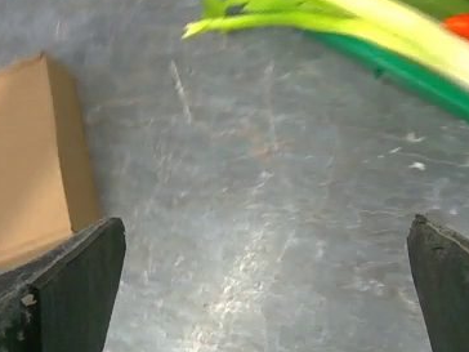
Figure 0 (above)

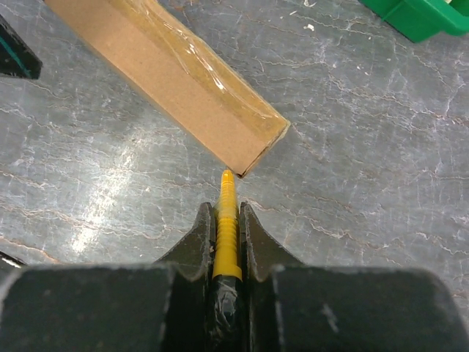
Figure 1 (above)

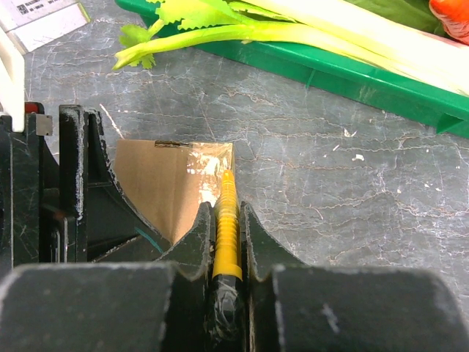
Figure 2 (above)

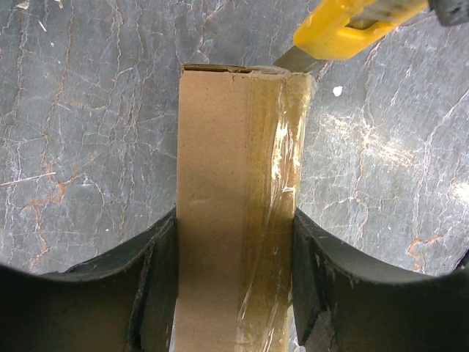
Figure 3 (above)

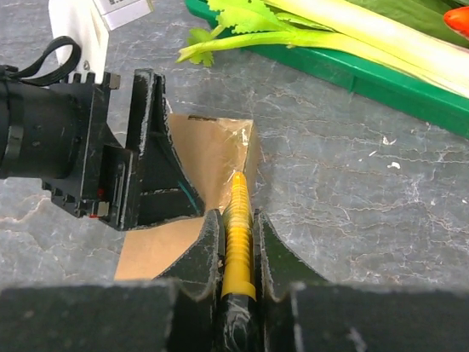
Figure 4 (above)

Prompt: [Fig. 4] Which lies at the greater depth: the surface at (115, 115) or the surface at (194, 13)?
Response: the surface at (115, 115)

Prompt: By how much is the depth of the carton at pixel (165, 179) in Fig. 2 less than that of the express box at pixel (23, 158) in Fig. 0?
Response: 24.3 cm

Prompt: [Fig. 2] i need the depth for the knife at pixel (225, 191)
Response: 15.4 cm

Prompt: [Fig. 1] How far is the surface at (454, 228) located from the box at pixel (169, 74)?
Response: 32.9 cm

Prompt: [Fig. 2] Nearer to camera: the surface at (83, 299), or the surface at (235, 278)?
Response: the surface at (83, 299)

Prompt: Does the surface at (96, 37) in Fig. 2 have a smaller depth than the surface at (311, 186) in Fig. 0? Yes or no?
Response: yes

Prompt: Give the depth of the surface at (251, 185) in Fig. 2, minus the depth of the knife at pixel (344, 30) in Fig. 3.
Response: 18.6 cm

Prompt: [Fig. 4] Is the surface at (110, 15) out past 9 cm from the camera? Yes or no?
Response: yes

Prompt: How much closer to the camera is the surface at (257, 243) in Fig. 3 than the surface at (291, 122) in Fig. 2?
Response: 15.0 cm

